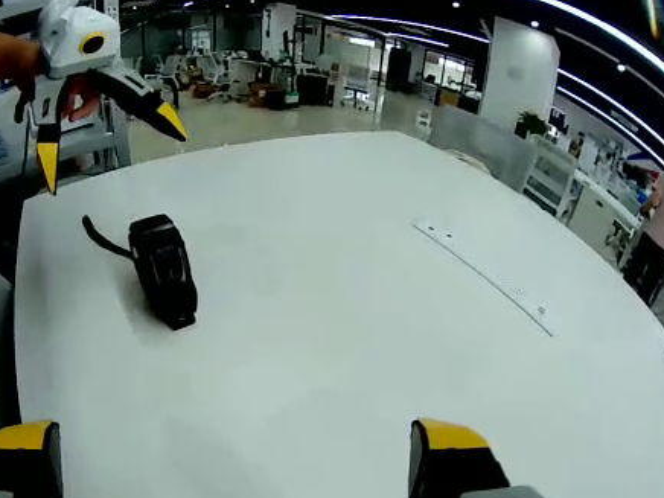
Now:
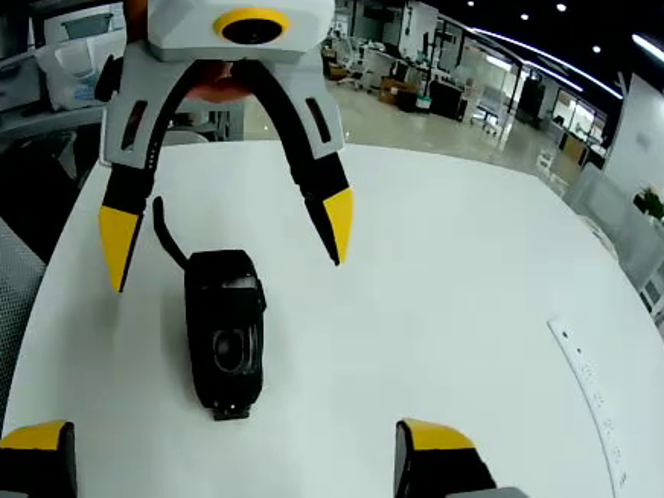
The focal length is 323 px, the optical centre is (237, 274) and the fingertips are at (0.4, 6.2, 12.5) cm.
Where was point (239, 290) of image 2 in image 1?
[164, 230]
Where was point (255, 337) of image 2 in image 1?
[182, 257]
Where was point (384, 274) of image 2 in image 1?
[271, 225]
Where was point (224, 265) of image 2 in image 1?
[157, 224]
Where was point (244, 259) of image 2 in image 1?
[165, 217]
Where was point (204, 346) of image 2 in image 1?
[148, 271]
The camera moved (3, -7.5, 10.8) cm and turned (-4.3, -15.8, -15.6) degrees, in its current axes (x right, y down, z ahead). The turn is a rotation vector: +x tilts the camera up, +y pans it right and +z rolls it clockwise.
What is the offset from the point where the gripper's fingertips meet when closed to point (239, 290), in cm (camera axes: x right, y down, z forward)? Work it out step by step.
Same point in image 1: (164, 230)
Lens distortion: small
Without the rotation = (164, 230) rotated by (4.3, 15.8, 15.6) degrees = (271, 200)
Parallax in y = 200 - 290 = -90 px
Pixels from centre = 200 - 274 = -74 px
Depth = (focal length * move down - pixels from centre * move ahead) / parallax = (323 * (-7.5) - (-74) * 10.8) / (-90) = (-2422.5 - (-799.2)) / (-90) = -1623.3 / (-90) = 18.0 cm
Right of the camera = (x - centre x) * depth / focal length = (239 - 237) * 18.0 / 323 = 0.1 cm
Down from the camera = (y - centre y) * depth / focal length = (290 - 274) * 18.0 / 323 = 0.9 cm
Offset = (right, down, depth) - fingertips = (0.1, 0.9, 18.0) - (0.4, 6.2, 12.5) = (-0.3, -5.3, 5.5) cm
Is that point where the fingertips would close? no
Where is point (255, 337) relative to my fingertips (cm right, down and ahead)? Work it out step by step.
Same point in image 1: (182, 257)
Lens distortion: small
Without the rotation = (182, 257) rotated by (4.3, 15.8, 15.6) degrees = (281, 231)
Parallax in y = 231 - 337 = -106 px
Pixels from centre = 231 - 274 = -43 px
Depth = (focal length * move down - pixels from centre * move ahead) / parallax = (323 * (-7.5) - (-43) * 10.8) / (-106) = (-2422.5 - (-464.4)) / (-106) = -1958.1 / (-106) = 18.5 cm
Right of the camera = (x - centre x) * depth / focal length = (255 - 237) * 18.5 / 323 = 1.0 cm
Down from the camera = (y - centre y) * depth / focal length = (337 - 274) * 18.5 / 323 = 3.6 cm
Offset = (right, down, depth) - fingertips = (1.0, 3.6, 18.5) - (0.4, 6.2, 12.5) = (0.6, -2.6, 6.0) cm
Is that point where the fingertips would close? no
